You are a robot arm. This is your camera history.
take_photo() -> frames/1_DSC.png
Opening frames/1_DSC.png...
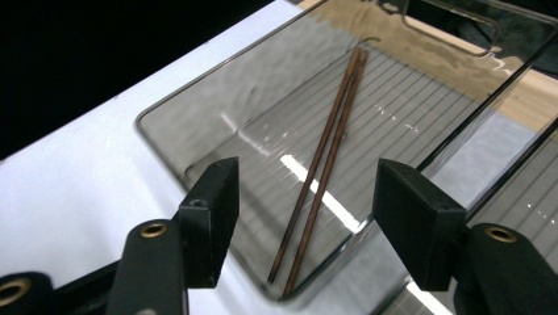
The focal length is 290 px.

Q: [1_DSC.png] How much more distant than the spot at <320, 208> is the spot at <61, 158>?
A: 6.3 cm
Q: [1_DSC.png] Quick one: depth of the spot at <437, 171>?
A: 22.0 cm
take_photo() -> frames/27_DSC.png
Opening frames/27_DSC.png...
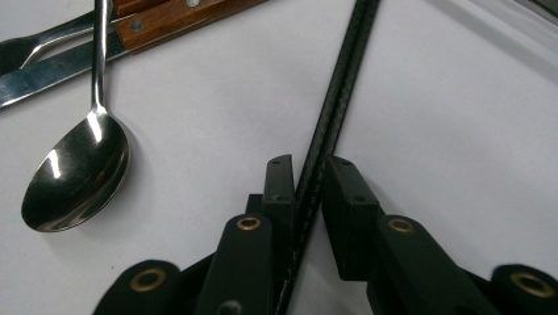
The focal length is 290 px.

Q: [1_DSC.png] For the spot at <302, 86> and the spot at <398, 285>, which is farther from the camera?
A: The spot at <302, 86>
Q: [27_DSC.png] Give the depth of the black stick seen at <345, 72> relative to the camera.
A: 12.7 cm
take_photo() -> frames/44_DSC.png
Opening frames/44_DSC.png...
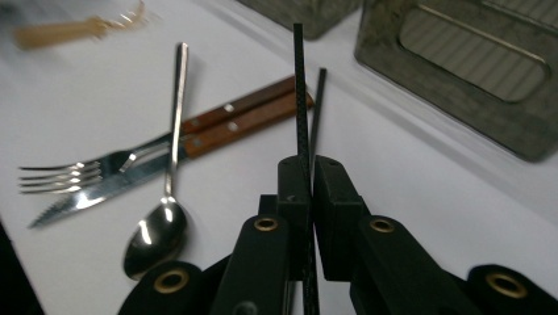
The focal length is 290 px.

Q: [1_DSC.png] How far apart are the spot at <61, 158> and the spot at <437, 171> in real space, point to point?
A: 34.7 cm
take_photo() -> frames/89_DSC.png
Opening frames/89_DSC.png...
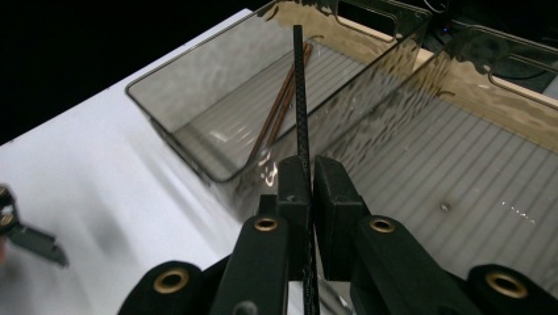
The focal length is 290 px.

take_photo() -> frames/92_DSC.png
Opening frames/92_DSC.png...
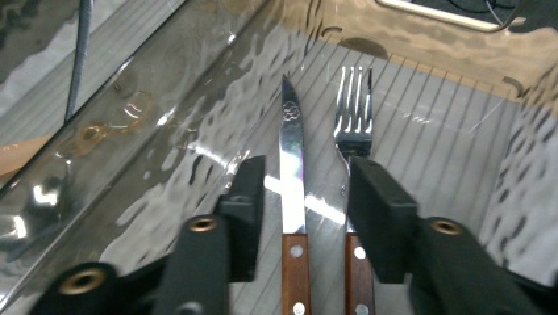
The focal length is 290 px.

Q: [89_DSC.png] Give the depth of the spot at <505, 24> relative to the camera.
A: 125.8 cm
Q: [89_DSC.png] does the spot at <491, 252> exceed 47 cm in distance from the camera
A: Nope
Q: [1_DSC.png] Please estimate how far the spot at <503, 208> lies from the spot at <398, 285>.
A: 9.6 cm
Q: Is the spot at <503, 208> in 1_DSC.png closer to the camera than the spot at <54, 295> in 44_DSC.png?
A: Nope
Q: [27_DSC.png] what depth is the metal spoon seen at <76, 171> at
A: 9.8 cm
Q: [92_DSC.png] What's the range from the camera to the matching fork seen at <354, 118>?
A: 19.4 cm
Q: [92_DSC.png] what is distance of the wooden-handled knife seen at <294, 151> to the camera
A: 18.0 cm
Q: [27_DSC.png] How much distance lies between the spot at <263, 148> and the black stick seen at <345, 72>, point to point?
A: 5.1 cm
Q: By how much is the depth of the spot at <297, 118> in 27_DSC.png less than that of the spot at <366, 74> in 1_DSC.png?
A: 16.9 cm
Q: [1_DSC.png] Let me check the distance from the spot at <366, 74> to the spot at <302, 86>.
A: 6.6 cm
